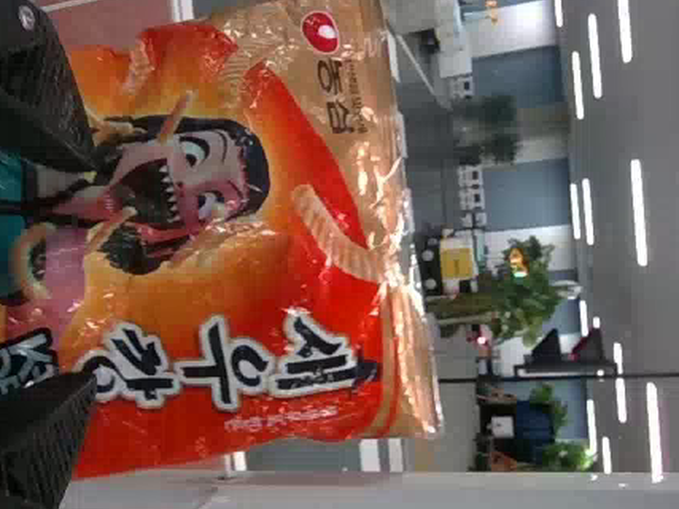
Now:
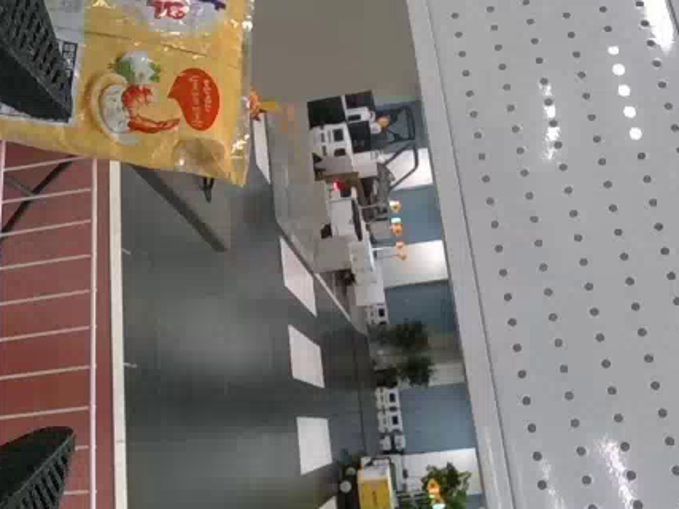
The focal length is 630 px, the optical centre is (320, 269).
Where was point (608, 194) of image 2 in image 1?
out of view
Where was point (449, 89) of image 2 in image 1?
out of view
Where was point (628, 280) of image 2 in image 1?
out of view
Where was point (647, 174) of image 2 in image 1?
out of view
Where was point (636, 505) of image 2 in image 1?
out of view
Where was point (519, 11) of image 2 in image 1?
out of view
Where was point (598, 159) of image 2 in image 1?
out of view
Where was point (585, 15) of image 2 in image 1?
out of view
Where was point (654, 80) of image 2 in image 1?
out of view
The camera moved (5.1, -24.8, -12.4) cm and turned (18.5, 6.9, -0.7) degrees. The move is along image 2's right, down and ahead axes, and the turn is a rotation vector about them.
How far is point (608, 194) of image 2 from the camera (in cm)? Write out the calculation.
Same point in image 1: out of view, so can't triangulate
Depth ≈ 39.9 cm
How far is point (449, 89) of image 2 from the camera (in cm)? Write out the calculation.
Same point in image 1: out of view, so can't triangulate
Depth ≈ 43.4 cm
